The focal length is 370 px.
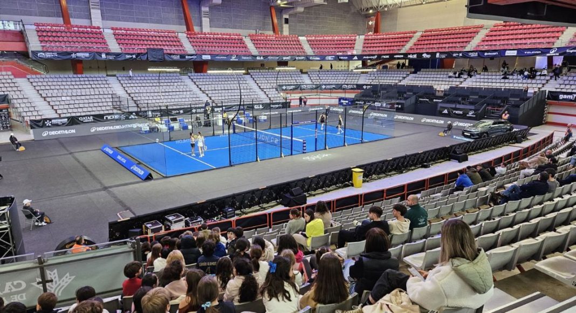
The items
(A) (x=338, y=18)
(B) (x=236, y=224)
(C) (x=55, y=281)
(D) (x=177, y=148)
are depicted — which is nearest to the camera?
(C) (x=55, y=281)

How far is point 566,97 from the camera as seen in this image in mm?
31812

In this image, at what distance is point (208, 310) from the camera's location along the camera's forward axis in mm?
3820

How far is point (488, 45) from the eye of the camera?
4094cm

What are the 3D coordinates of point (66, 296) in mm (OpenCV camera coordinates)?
(-3921, 2479, 6547)

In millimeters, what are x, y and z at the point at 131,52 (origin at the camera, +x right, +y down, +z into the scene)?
(-16052, -10692, 37875)

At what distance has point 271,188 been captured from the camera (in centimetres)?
1515

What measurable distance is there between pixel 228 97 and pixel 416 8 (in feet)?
105

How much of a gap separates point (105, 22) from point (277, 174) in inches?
1284

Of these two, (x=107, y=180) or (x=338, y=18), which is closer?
(x=107, y=180)

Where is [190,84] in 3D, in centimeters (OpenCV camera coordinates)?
(-1084, -802, 4116)

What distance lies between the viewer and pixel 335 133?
2930 centimetres

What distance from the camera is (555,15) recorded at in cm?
742

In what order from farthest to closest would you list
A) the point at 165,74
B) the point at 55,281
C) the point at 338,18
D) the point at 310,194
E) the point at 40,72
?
the point at 338,18 > the point at 165,74 > the point at 40,72 > the point at 310,194 > the point at 55,281

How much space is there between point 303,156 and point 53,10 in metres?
31.7

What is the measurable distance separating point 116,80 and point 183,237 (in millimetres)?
35188

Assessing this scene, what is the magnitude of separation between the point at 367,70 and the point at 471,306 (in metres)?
53.0

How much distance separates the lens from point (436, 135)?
30.2 m

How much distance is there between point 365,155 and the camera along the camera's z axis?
75.4ft

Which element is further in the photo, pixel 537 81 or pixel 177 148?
pixel 537 81

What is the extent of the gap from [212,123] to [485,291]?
84.5ft

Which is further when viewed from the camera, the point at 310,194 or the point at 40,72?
the point at 40,72

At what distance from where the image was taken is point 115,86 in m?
36.5
